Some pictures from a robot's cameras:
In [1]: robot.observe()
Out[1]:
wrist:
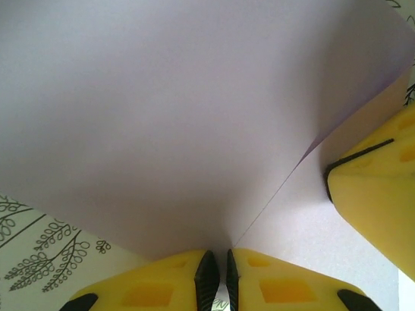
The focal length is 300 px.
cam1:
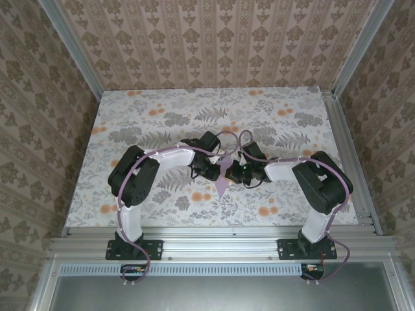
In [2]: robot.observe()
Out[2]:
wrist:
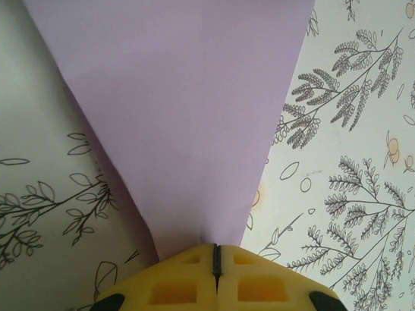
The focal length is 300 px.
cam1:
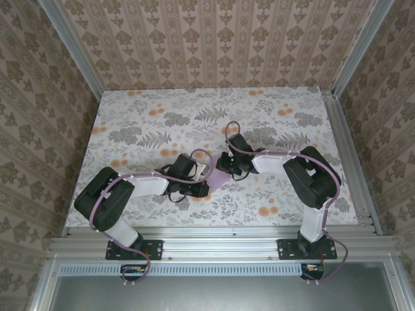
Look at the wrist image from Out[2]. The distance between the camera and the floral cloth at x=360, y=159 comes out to 138 millimetres.
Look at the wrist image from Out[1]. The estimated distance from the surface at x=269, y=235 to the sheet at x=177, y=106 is 50 millimetres.
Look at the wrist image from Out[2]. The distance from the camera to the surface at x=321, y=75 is 120 millimetres.
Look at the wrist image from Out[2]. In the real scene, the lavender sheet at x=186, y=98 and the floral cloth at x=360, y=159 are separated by 96 millimetres, point to point.
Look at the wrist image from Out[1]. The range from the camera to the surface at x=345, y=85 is 88 millimetres.
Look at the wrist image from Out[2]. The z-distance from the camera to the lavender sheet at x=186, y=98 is 85 millimetres.
